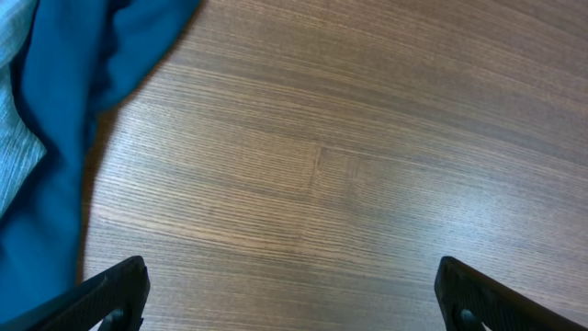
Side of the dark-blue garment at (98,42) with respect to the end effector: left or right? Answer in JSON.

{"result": "left"}

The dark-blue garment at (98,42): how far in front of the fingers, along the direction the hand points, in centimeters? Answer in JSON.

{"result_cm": 15.1}

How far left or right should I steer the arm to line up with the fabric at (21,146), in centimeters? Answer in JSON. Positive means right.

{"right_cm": -16.9}

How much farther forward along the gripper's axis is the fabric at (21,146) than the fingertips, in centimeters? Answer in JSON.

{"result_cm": 9.9}

